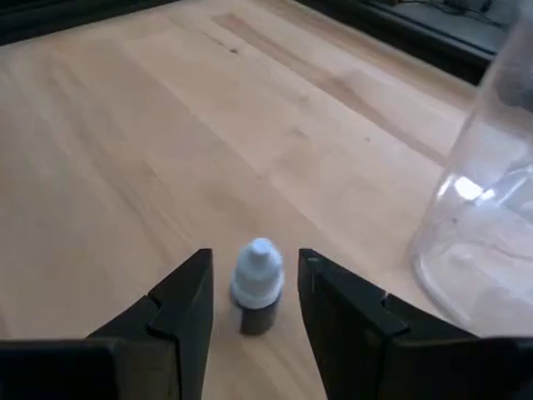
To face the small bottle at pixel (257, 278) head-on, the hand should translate 0 mm to the left and 5 mm down.
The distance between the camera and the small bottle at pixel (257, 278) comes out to 110 mm.
